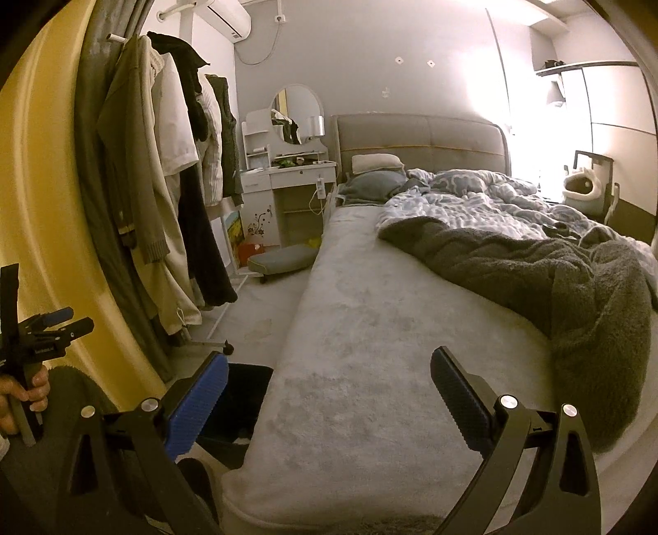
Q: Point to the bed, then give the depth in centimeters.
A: <370, 371>, 32.3 cm
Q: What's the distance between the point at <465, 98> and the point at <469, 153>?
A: ~58.2 cm
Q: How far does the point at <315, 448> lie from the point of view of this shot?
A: ~22.6 cm
